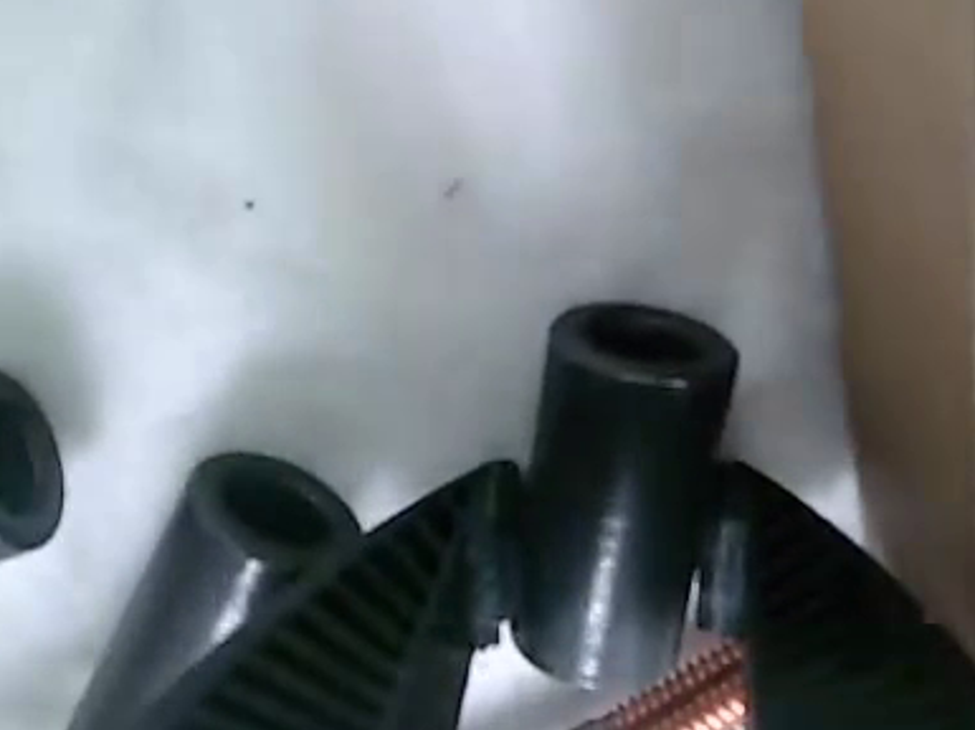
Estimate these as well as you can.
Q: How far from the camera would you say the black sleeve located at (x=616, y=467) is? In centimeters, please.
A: 11.7 cm.
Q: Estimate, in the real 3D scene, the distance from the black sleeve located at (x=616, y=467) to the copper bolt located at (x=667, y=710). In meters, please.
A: 0.037 m.
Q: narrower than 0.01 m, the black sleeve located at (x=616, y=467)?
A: No.
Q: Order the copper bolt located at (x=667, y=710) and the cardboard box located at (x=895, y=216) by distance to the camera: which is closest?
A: The cardboard box.
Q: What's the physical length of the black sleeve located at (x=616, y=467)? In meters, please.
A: 0.042 m.
